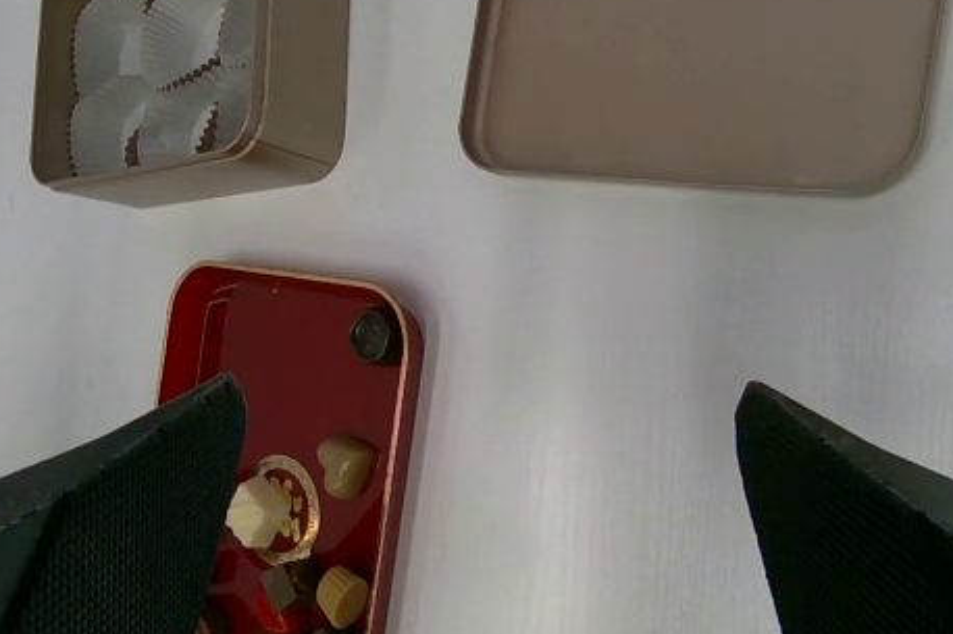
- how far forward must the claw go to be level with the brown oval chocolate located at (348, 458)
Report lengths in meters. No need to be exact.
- Approx. 0.10 meters.
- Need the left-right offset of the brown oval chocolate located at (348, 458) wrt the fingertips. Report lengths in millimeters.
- 69 millimeters to the left.
